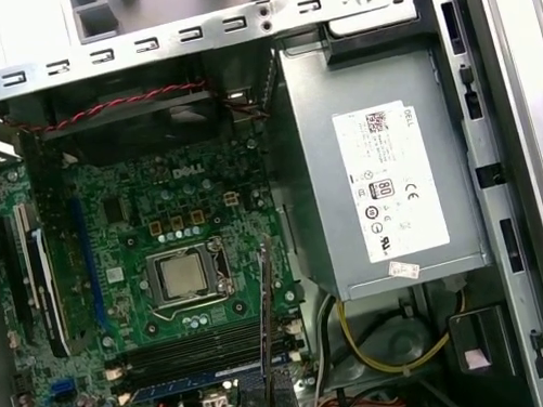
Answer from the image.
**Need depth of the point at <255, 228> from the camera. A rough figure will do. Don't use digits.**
Three hundred sixty millimetres.

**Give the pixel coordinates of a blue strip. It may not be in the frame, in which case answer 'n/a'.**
<190, 379>

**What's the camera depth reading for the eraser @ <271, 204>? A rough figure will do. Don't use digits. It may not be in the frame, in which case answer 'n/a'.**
n/a

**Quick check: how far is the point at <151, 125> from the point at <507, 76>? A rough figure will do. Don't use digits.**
One hundred eighty-nine millimetres.

